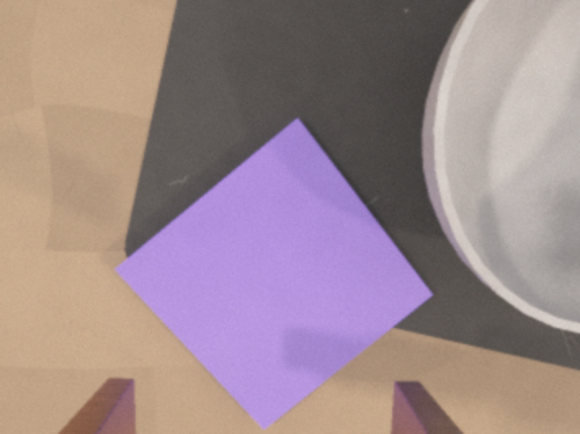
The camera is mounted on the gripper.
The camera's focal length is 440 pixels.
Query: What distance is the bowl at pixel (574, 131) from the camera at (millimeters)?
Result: about 184 mm
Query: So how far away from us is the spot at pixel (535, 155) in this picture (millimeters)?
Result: about 184 mm
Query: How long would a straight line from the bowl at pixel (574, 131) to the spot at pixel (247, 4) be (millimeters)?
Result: about 139 mm
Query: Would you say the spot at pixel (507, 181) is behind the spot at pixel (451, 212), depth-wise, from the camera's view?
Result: yes
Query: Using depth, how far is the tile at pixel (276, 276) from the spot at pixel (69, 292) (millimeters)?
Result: about 83 mm
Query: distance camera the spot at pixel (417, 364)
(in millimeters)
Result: about 192 mm
